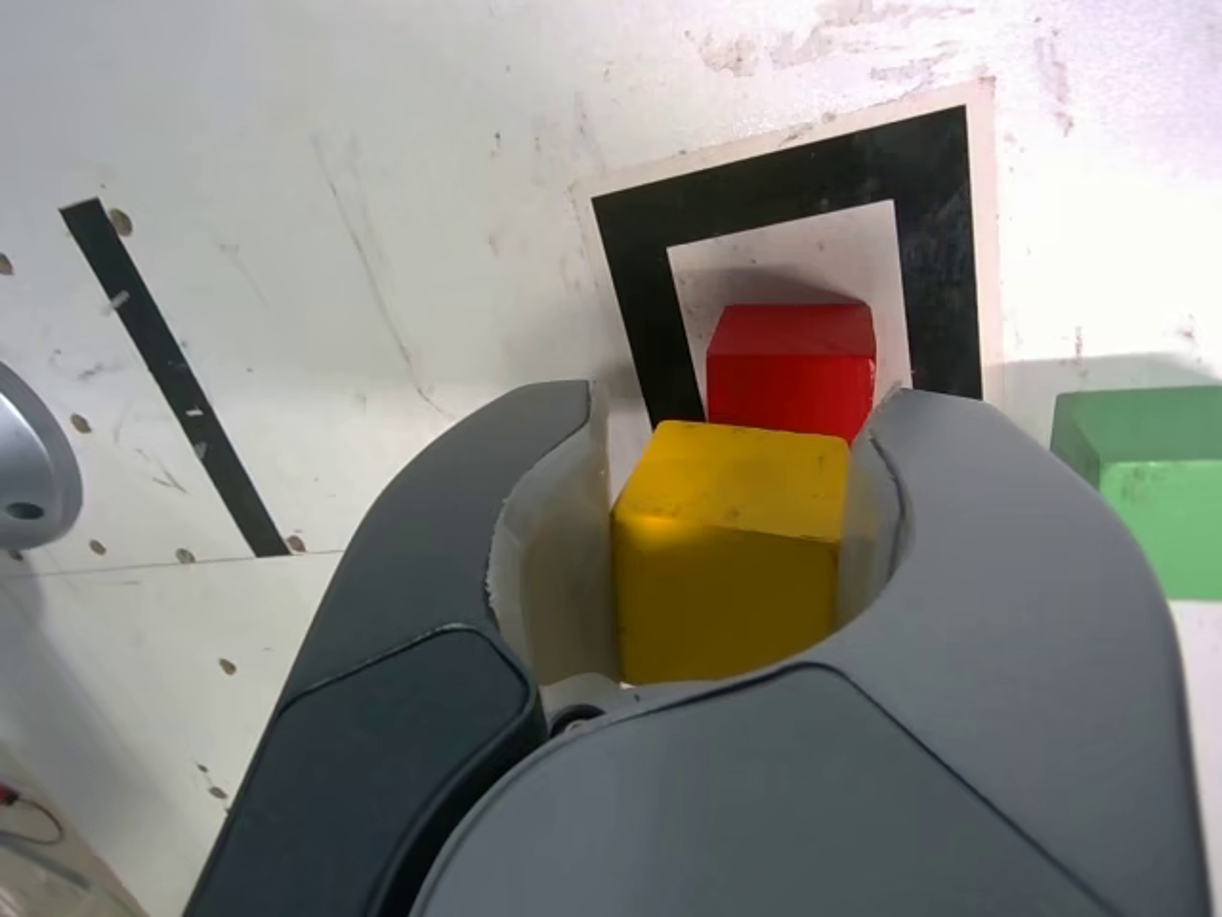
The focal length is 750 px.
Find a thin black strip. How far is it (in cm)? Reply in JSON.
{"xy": [168, 373], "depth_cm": 28.5}
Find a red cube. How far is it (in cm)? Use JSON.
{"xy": [791, 369], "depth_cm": 17.9}
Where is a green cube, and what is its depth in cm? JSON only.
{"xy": [1150, 467], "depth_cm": 17.1}
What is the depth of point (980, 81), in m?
0.17
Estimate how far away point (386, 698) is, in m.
0.07
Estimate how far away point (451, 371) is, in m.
0.25
